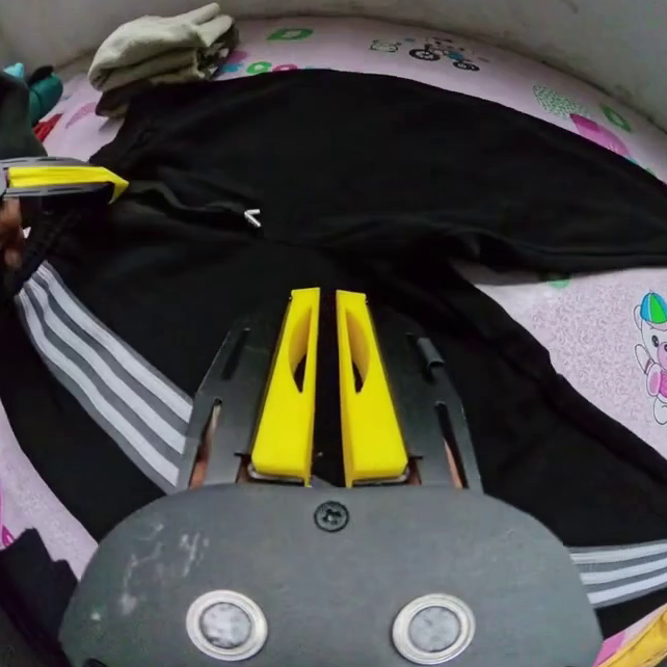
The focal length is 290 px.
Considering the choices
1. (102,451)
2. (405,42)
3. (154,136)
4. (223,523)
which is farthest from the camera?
(405,42)

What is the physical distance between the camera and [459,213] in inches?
8.16

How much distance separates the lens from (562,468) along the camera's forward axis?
15.6 centimetres

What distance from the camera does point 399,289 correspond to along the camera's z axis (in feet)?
0.600

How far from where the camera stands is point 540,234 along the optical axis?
0.670 ft

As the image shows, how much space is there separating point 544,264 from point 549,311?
0.037 metres

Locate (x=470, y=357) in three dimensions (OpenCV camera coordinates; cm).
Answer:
(8.8, 1.8, 17.7)

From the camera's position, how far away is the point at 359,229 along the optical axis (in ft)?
0.614

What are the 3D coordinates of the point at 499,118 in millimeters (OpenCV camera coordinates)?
(194, -237, 239)

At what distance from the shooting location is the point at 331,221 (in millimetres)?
202

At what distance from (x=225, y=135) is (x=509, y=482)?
0.377 m

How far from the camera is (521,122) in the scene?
239 mm

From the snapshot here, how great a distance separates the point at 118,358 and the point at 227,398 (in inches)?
6.38

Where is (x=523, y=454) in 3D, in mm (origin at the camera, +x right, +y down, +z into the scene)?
(121, 83, 159)

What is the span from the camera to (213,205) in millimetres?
202

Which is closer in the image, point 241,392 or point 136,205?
point 241,392

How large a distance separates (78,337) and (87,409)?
57 millimetres

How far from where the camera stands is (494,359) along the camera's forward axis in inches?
6.85

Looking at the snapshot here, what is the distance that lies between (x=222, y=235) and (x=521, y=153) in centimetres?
30.7

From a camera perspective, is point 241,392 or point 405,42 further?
point 405,42

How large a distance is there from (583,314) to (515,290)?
2.80 inches

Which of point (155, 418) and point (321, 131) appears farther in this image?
point (321, 131)

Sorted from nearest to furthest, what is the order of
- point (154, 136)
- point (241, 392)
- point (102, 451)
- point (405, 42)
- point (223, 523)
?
point (223, 523), point (241, 392), point (102, 451), point (154, 136), point (405, 42)
